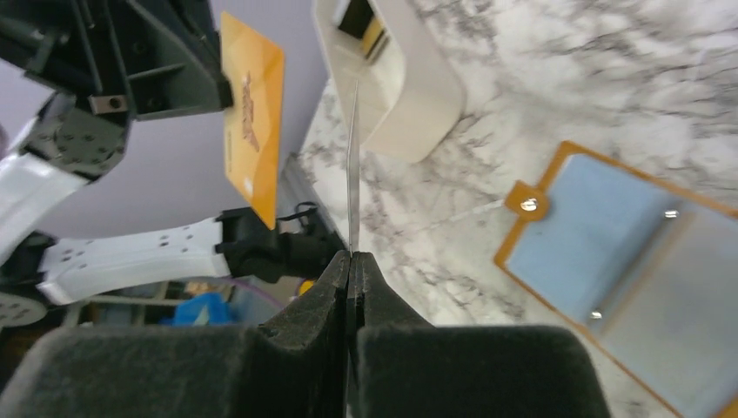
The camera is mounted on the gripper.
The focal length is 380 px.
(1) Camera distance of the point at <268, 85>? Answer in cm.
Solution: 14.4 centimetres
(2) In this picture, how far from the camera is the point at <383, 349>? Answer in cm.
Solution: 3.2 centimetres
(3) Which is farther away in this picture, the point at <224, 53> or the point at <641, 124>?
Solution: the point at <641, 124>
(4) Where along the depth axis is the point at <713, 337>, counting from the camera? Answer in cm.
Solution: 18.6 centimetres
(5) distance camera the point at <714, 133>
Answer in cm.
Solution: 20.1 centimetres
(6) Between the point at <383, 349> and the point at <641, 124>, how far is it? Answer in cm.
Solution: 26.8 centimetres
(7) Estimate the distance between the camera and the point at <703, 33>. Answer in cm.
Solution: 21.3 centimetres
(8) How much distance lies between the point at <224, 53> and the point at <713, 337>, point to point? Answer in cm.
Solution: 27.1 centimetres
